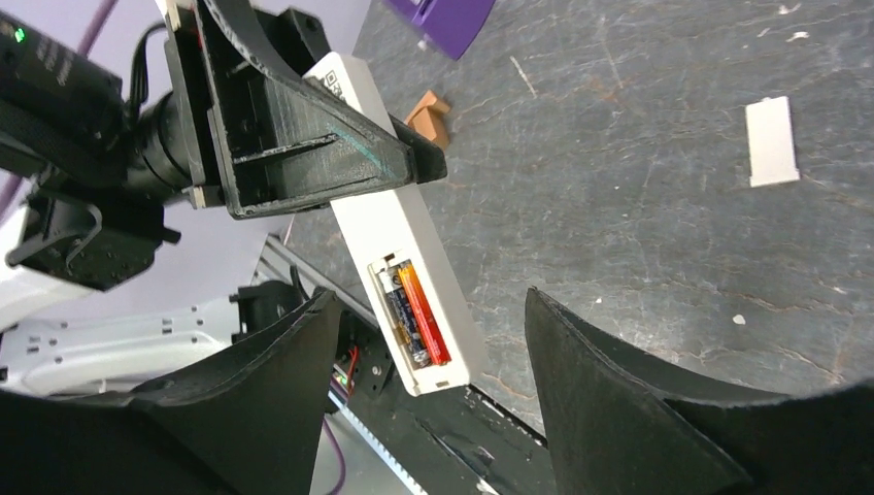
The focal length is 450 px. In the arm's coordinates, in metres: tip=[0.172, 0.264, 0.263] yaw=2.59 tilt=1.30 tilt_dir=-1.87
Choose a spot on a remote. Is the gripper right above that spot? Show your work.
Remote: at (397, 242)
Going straight down, the gripper lands at: (665, 350)
Gap right in the image ≈ -0.027 m
Gap up in the image ≈ 0.029 m
Image right, in the arm's axes = (cos(yaw), sin(yaw)) = (cos(2.59), sin(2.59)) = (-0.852, 0.524)
Image up, in the arm's axes = (-sin(yaw), cos(yaw)) = (-0.524, -0.852)
Move = gap right × image right + gap up × image up = -0.027 × (-0.852, 0.524) + 0.029 × (-0.524, -0.852) = (0.008, -0.039) m
Target = tip + move = (0.172, 0.264) + (0.008, -0.039) = (0.180, 0.225) m
Length of the move = √(0.008² + (-0.039)²) = 0.040 m
Lined up (within 0.02 m)? 0.040 ≥ 0.02, so no
